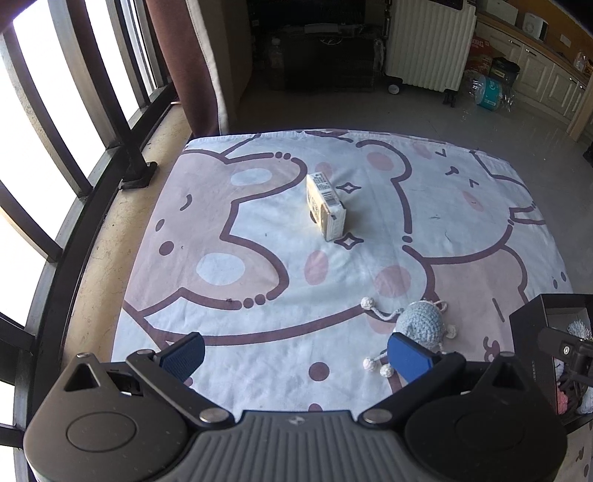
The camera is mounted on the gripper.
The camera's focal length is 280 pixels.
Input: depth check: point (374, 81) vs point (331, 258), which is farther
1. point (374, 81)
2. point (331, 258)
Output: 1. point (374, 81)
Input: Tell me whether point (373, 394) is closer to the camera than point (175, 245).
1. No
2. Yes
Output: 2. Yes
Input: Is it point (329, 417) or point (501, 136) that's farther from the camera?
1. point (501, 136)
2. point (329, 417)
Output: 1. point (501, 136)
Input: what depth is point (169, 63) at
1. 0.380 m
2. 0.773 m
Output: 1. 0.380 m
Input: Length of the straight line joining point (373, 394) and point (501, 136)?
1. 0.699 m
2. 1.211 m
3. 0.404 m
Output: 2. 1.211 m
